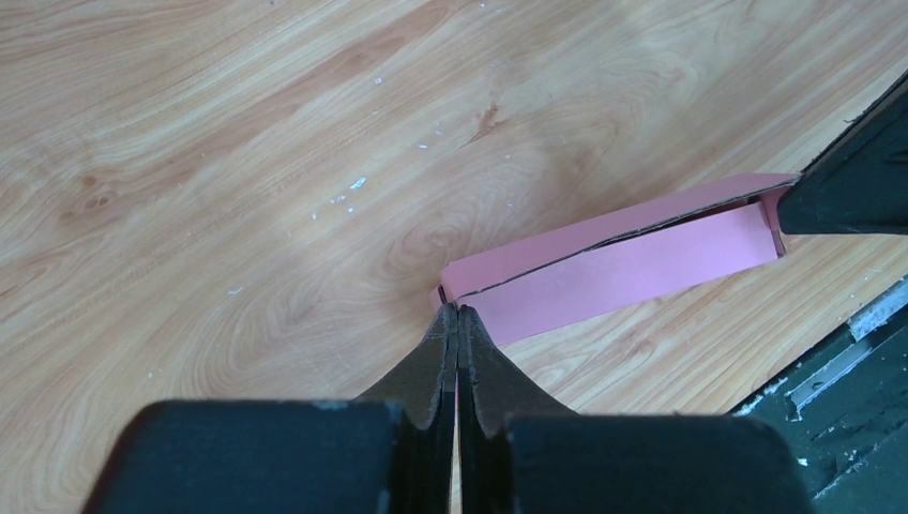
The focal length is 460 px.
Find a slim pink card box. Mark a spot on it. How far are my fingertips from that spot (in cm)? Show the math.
Where the fingertips would meet: pixel (457, 315), depth ≈ 14.9 cm
Slim pink card box: pixel (682, 240), depth ≈ 16.0 cm
Ahead = object depth - fingertip depth = 16.0 - 14.9 = 1.1 cm
Right of the fingertips ≈ 7.8 cm
Down from the fingertips ≈ -2.5 cm
Distance = sqrt(ahead^2 + right^2 + down^2) = sqrt(1.1^2 + 7.8^2 + (-2.5)^2) = 8.3 cm
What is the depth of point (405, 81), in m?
0.237
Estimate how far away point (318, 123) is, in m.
0.231
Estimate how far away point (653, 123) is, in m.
0.253
